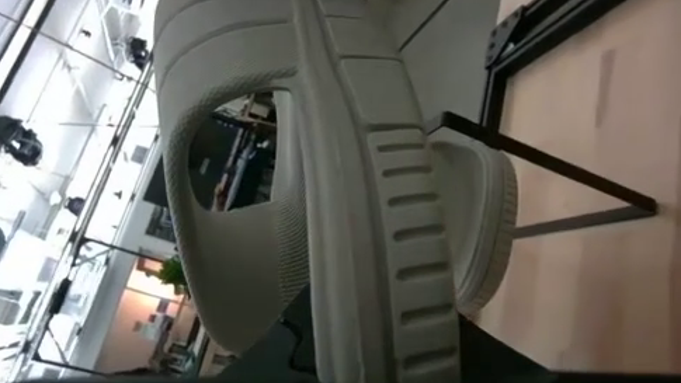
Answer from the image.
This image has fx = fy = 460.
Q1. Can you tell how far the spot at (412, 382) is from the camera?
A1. 0.062 m.

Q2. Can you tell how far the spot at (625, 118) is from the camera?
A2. 0.389 m.

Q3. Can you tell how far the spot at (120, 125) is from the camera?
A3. 4.229 m.

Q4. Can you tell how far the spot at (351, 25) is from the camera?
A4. 0.096 m.

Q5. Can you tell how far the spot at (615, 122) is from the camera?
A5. 0.397 m.

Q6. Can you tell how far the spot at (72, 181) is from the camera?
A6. 4.092 m.

